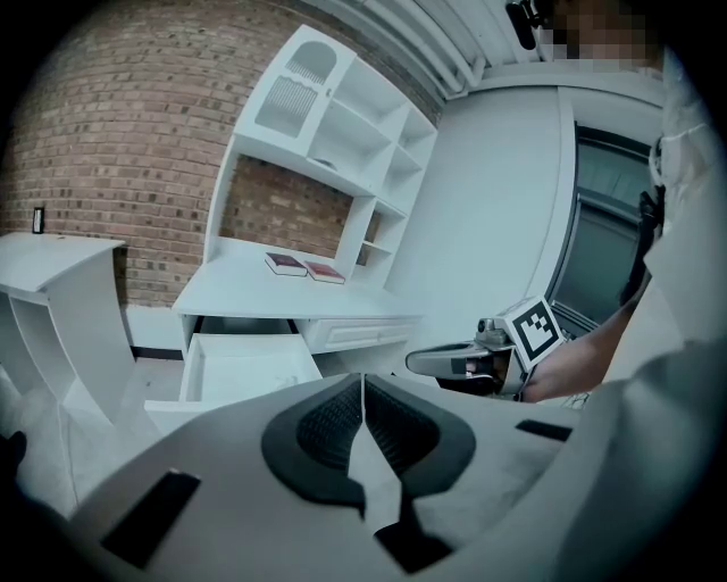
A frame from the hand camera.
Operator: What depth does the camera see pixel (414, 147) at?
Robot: 1.011 metres
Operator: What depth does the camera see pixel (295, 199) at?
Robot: 0.900 metres
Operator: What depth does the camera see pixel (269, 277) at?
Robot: 0.651 metres
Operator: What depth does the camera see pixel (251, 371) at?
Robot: 0.441 metres
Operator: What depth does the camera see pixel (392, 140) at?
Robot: 0.762 metres
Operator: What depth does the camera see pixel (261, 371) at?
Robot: 0.458 metres
